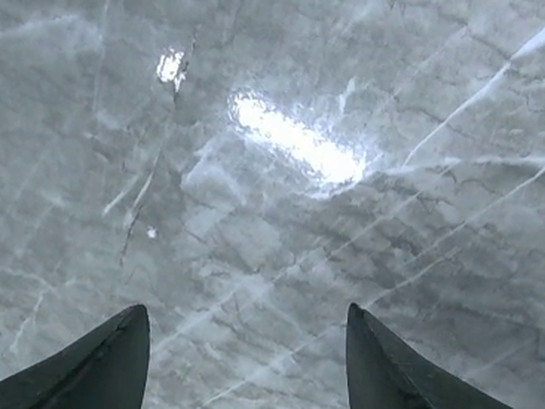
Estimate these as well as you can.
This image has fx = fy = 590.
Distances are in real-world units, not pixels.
Between pixel 260,405 and pixel 164,405, the distance is 1.9 in.
From the lens, pixel 260,405 is about 8.3 in away.
From pixel 232,280 to pixel 312,158 it is 2.1 in.
When pixel 312,158 and pixel 2,147 are compared by camera distance, the farther is pixel 2,147.
Checking pixel 232,280 against pixel 297,85, the one with less depth is pixel 297,85.
Looking through the camera, pixel 164,405 is about 9.2 in away.
Pixel 309,408 sits 7.9 in from the camera.
